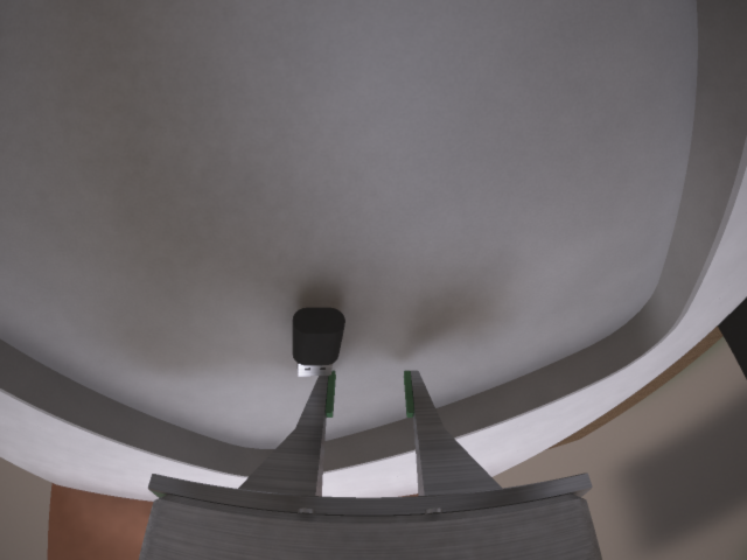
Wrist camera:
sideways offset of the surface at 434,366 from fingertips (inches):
right by 1
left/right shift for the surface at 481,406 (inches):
right by 2
